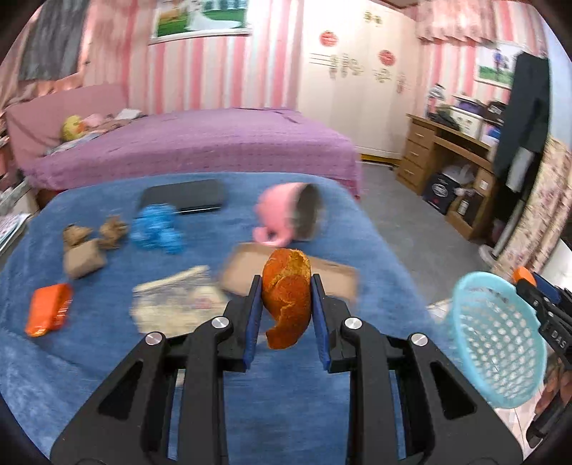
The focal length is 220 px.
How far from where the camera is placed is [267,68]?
227.0 cm

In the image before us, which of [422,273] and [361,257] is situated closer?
[361,257]

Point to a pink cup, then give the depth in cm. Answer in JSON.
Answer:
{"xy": [286, 215], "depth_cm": 26.6}

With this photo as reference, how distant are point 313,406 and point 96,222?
417 mm

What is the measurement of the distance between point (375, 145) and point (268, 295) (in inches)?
110.88

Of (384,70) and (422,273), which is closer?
(422,273)

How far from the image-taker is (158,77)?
6.564 feet

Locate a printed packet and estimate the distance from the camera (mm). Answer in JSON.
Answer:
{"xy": [175, 300], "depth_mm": 196}

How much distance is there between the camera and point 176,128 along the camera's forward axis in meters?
1.119

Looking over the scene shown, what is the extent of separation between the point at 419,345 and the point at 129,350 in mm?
225

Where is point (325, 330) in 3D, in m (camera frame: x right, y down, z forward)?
(0.015, 0.038, 0.074)

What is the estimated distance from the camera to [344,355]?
0.062 metres

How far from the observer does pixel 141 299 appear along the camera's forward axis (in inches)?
7.39

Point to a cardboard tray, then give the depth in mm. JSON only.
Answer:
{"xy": [333, 275], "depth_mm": 250}

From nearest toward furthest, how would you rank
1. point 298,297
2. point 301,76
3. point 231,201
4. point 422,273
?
point 298,297 < point 231,201 < point 422,273 < point 301,76

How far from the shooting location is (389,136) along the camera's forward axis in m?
2.408

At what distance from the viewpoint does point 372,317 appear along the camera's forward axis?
0.206 meters

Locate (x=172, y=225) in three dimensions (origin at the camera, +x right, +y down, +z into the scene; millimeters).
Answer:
(-156, -3, 277)

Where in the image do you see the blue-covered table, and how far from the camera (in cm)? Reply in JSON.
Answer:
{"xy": [286, 393], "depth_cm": 14.1}

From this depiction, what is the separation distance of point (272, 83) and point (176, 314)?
293.7 cm

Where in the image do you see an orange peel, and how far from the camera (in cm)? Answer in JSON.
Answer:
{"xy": [286, 300], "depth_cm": 9.7}

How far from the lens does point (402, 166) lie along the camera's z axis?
6.767 feet

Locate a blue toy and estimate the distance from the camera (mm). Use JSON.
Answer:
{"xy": [156, 229], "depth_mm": 250}
